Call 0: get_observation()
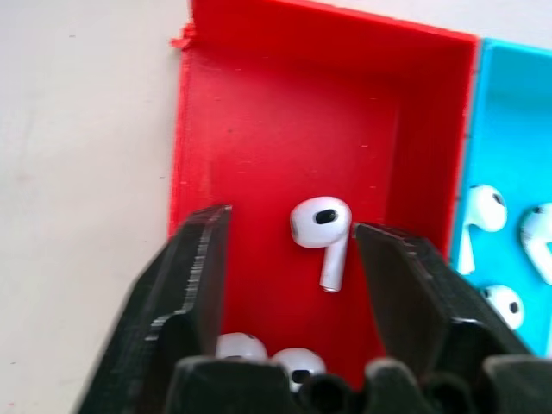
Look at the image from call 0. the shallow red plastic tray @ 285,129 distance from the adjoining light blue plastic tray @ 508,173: 8.5 centimeters
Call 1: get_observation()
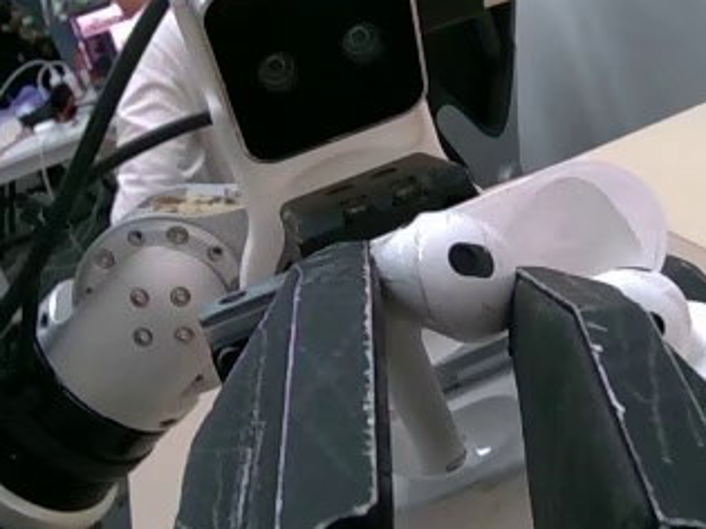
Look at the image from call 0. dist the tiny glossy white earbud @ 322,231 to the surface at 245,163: 3.1 centimeters
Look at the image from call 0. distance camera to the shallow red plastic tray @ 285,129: 10.6 centimeters
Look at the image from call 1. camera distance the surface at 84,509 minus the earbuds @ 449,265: 19.0 centimeters
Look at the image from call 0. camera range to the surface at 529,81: 10.2 centimeters
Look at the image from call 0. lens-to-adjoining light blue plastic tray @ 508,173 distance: 12.3 centimeters
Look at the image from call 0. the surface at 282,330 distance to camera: 10.8 centimeters
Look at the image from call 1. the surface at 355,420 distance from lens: 6.6 centimeters
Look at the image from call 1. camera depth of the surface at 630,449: 6.4 centimeters
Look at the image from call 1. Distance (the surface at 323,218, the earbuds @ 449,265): 7.4 centimeters
